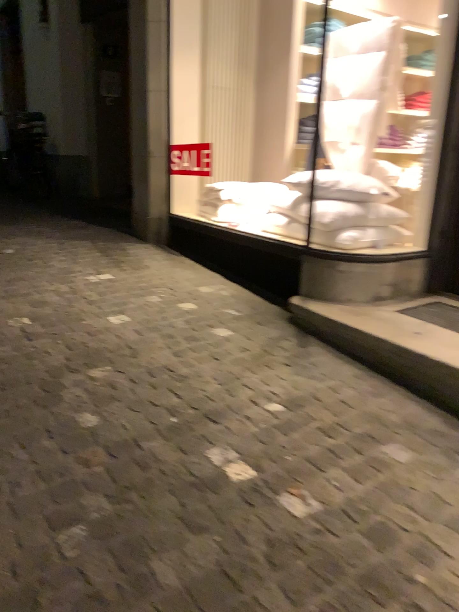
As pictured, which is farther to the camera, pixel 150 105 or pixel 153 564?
pixel 150 105

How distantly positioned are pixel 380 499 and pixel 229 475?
1.63ft

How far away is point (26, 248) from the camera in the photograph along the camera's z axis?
418cm

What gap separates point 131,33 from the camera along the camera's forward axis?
14.4ft

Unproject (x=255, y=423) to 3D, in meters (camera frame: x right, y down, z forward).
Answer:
(0.11, 0.49, 2.00)

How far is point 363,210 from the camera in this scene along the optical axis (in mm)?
3057

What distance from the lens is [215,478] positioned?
1681 mm

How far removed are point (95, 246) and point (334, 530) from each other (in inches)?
135

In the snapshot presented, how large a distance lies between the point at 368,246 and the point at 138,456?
197cm

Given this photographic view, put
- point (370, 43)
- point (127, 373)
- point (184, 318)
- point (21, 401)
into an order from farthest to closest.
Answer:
point (370, 43)
point (184, 318)
point (127, 373)
point (21, 401)

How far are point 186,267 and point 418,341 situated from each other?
80.8 inches

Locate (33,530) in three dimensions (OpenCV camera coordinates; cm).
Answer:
(-55, 65, 142)

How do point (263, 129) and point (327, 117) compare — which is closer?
point (327, 117)

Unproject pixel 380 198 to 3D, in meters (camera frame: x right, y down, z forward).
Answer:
(0.96, -0.64, 3.17)

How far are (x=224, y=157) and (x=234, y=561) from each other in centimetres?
395

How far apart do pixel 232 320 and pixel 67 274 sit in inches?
52.9

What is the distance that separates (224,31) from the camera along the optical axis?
4.47m

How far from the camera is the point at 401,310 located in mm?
2840

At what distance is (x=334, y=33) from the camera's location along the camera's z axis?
12.2 feet

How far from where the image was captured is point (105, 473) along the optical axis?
5.47ft

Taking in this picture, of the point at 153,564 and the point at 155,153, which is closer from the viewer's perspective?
the point at 153,564

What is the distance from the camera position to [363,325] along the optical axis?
263cm

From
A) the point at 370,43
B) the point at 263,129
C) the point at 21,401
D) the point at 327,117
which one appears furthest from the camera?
the point at 263,129
